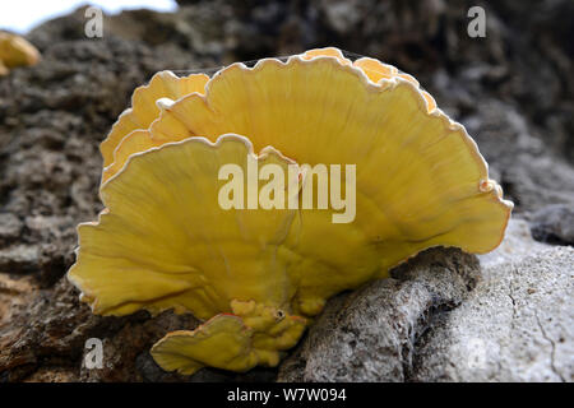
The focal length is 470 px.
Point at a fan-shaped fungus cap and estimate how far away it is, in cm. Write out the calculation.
Pixel: (279, 244)
Edge pixels: (73, 278), (467, 137)
Apparent size = sqrt((467 - 73)**2 + (278 - 137)**2) = 418 px
True size ~ 23.0 cm
Depth = focal length * true size / apparent size = 470 * 23.0 / 418 = 25.9 cm
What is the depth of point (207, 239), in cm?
26.1
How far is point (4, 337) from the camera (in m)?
0.314
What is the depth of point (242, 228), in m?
0.256
